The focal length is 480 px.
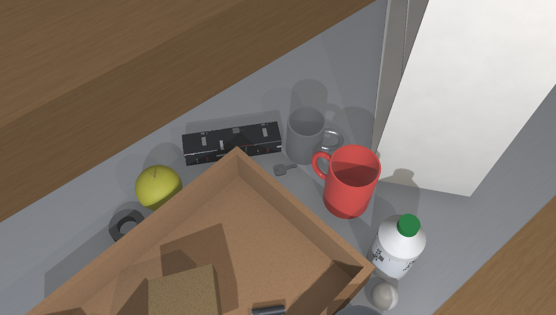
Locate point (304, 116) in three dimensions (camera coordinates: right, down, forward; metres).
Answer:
(0.048, -0.074, 0.872)

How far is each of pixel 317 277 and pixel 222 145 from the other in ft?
0.929

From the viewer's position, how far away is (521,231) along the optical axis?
5.861 ft

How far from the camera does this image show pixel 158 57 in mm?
2215

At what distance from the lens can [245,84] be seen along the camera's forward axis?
0.991 meters

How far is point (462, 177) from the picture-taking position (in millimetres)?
817

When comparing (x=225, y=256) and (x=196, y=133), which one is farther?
(x=196, y=133)

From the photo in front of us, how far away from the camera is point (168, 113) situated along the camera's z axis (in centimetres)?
204.7

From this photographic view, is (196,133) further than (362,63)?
No

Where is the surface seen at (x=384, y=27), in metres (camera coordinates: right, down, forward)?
(0.237, -0.289, 1.080)

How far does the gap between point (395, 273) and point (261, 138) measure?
32.6 cm

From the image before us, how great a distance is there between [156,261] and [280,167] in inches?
10.60

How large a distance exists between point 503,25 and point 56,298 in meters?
0.677

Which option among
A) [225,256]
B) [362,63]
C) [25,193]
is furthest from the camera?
[25,193]

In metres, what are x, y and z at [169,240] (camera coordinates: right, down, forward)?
(-0.180, 0.138, 0.805)

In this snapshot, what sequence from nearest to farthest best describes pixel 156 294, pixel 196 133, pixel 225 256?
pixel 156 294 < pixel 225 256 < pixel 196 133

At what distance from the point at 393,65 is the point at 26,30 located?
6.422ft

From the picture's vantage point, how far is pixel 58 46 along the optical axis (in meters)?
2.239

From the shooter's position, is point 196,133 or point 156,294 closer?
point 156,294

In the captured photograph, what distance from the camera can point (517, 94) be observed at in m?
0.634

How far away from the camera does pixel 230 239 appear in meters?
0.808

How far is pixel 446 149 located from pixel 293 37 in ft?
5.407

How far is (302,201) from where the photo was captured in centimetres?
85.2
